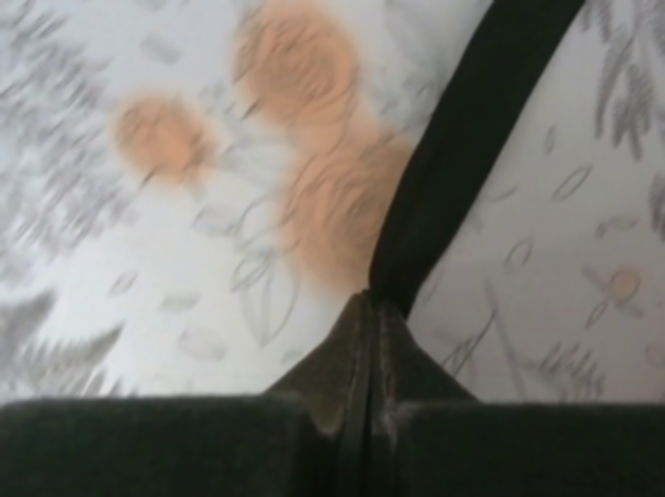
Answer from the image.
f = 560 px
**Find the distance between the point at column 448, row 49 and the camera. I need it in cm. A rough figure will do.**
14 centimeters.

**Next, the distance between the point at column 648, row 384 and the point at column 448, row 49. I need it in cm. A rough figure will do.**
12 centimeters.

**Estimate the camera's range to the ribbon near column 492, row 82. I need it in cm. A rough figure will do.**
14 centimeters.

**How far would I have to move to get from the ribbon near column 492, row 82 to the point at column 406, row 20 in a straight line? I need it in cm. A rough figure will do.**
3 centimeters.

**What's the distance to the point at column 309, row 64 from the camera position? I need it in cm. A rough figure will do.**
14 centimeters.

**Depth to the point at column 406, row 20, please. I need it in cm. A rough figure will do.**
14 centimeters.

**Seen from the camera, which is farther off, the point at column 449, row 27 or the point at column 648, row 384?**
The point at column 648, row 384.

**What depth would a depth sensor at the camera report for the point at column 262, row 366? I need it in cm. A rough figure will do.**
16 centimeters.

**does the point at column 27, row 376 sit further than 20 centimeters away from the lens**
No.

